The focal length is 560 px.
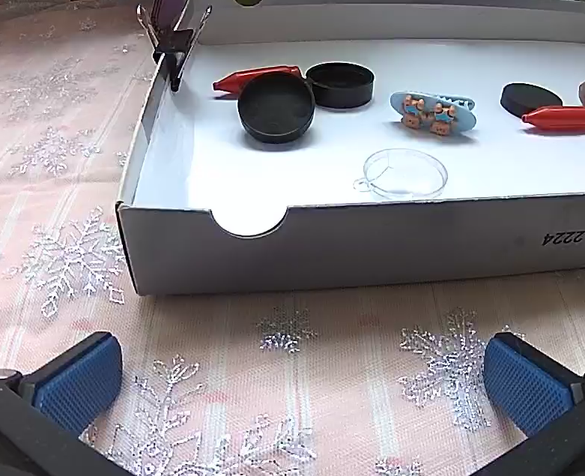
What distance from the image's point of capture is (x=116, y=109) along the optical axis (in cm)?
26.9

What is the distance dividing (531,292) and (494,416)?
5.0 cm

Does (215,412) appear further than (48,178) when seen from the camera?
No

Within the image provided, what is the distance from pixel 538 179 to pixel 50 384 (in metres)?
0.20

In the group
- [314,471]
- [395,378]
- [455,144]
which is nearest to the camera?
[314,471]

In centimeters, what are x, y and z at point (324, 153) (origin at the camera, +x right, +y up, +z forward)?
(1.4, 3.6, 23.4)

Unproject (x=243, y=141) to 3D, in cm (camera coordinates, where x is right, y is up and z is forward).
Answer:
(-2.1, 4.2, 24.1)

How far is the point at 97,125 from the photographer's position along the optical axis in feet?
0.84

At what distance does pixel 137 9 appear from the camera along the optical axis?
0.39 metres

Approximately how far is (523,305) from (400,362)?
4.7 centimetres

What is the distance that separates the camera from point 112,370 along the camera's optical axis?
0.14 meters

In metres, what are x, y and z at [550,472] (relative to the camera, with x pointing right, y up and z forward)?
(0.034, -0.032, 0.064)

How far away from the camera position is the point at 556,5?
13.14 inches

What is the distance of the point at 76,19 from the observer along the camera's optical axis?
0.38 m

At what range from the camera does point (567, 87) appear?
291mm

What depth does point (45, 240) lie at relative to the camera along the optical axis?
0.19 metres

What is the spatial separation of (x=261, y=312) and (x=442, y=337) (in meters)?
0.06

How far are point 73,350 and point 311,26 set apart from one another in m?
0.27

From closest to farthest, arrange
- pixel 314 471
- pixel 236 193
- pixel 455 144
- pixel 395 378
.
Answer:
pixel 314 471
pixel 395 378
pixel 236 193
pixel 455 144

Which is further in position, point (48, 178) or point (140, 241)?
point (48, 178)

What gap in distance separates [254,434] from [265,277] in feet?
0.16

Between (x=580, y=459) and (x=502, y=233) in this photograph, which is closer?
(x=580, y=459)

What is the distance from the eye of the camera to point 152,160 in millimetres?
193
